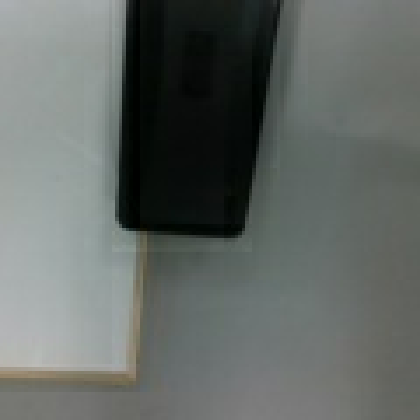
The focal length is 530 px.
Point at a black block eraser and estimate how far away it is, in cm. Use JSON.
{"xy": [197, 113], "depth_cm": 18.7}
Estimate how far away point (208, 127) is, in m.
0.19
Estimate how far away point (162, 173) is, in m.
0.19
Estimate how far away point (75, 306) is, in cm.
24.5
